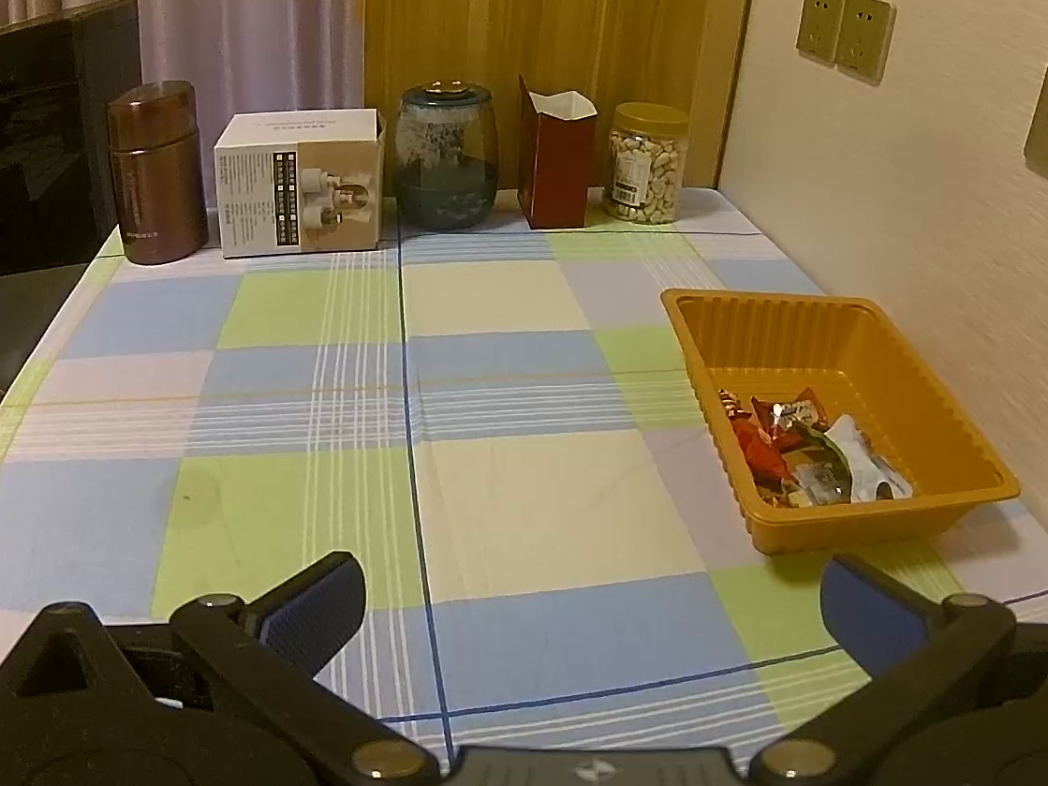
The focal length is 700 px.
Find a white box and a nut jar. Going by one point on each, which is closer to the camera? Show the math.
White box: at (297, 178), depth: about 67.1 cm
Nut jar: at (651, 136), depth: about 80.0 cm
Depths: 67.1 < 80.0
Closer: white box
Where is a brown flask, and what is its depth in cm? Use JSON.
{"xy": [152, 123], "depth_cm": 59.6}
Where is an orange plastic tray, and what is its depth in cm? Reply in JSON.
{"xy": [771, 348], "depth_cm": 61.2}
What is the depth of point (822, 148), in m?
0.741
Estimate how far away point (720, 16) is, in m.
0.836
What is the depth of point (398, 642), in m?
0.363
